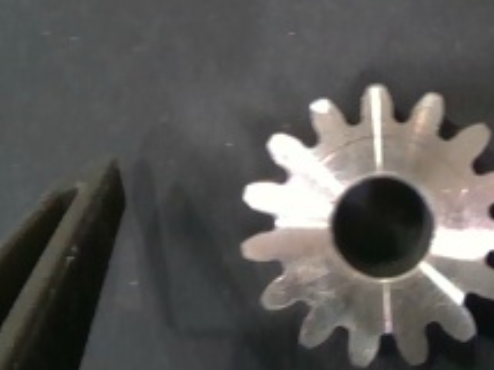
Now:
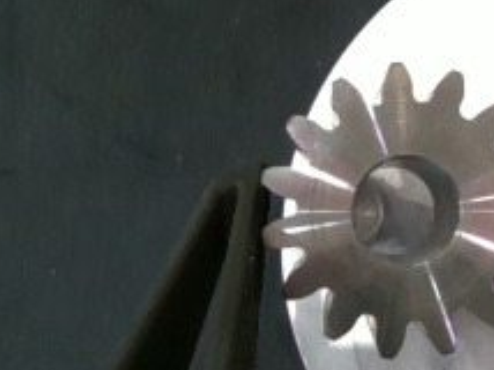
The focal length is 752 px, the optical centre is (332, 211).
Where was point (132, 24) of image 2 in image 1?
out of view
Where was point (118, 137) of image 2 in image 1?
out of view
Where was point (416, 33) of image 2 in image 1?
out of view
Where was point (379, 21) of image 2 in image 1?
out of view
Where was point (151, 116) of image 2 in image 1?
out of view
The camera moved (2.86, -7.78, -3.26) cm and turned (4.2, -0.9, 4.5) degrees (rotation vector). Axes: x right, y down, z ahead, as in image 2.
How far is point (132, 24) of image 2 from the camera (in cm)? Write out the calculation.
Match in image 1: out of view, so can't triangulate
Depth by eye: about 16.6 cm
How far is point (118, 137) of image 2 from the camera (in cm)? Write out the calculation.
Match in image 1: out of view, so can't triangulate
Depth by eye: about 16.7 cm
